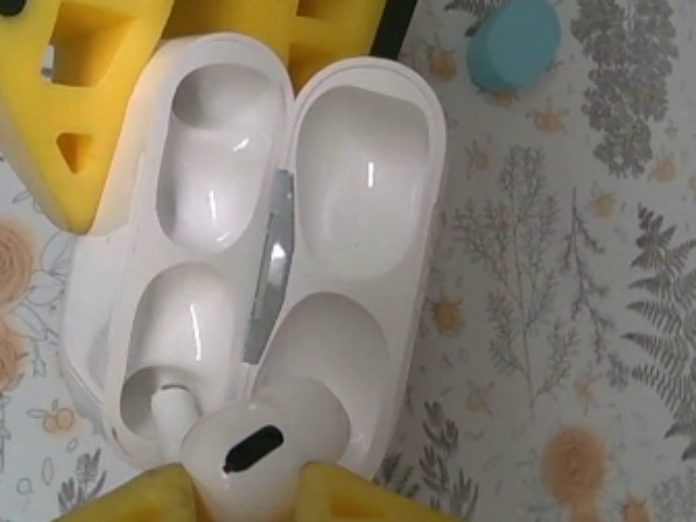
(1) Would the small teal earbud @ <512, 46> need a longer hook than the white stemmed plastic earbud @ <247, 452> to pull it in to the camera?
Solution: Yes
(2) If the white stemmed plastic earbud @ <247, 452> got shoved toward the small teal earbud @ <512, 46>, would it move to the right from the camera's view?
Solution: Yes
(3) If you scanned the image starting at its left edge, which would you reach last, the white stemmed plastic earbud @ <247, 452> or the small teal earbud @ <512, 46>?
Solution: The small teal earbud
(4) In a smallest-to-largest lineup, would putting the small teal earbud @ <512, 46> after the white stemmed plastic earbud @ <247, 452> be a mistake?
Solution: No
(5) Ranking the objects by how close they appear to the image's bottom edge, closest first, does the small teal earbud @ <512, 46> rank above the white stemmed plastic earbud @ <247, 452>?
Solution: No
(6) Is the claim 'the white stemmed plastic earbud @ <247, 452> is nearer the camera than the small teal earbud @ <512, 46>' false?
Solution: No
